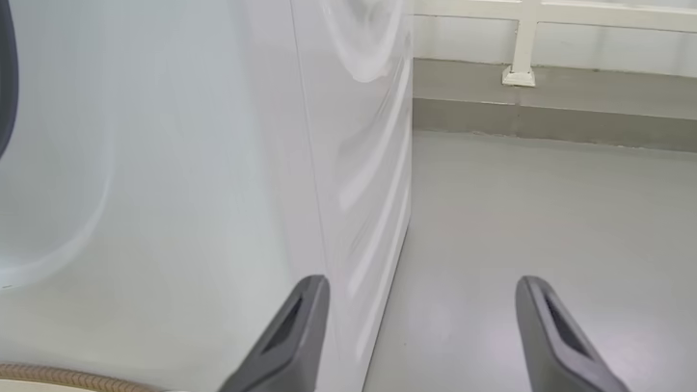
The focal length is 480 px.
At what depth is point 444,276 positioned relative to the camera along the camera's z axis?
697 mm

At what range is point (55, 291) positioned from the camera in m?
0.353

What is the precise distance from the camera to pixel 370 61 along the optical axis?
1.377 feet

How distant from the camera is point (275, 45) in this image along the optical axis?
0.237 meters

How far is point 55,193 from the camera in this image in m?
0.322

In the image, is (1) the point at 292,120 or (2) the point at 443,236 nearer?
(1) the point at 292,120

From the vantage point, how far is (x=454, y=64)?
1241mm

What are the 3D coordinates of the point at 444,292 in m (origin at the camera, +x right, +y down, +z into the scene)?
(0.139, 0.141, 0.671)

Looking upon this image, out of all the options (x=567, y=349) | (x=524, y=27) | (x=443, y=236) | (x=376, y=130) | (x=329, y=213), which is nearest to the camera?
(x=567, y=349)

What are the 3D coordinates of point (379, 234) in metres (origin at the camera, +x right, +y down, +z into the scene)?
(0.034, 0.045, 0.546)

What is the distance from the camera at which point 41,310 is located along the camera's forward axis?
0.374m

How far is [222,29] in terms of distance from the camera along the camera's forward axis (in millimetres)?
210

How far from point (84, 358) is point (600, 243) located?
0.719 m

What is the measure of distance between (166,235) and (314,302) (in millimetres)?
218

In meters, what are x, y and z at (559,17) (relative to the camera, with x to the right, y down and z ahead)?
(0.469, -0.399, 1.052)

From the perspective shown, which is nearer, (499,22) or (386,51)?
(386,51)

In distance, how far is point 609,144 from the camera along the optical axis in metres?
1.007

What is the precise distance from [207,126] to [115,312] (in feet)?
0.627

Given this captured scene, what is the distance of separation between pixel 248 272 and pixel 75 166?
0.120 metres

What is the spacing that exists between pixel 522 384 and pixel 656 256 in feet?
1.169

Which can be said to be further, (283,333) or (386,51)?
(386,51)

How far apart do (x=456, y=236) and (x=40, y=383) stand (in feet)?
1.904

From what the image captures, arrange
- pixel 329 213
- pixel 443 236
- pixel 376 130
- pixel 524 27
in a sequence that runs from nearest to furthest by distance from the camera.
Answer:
pixel 329 213 → pixel 376 130 → pixel 443 236 → pixel 524 27
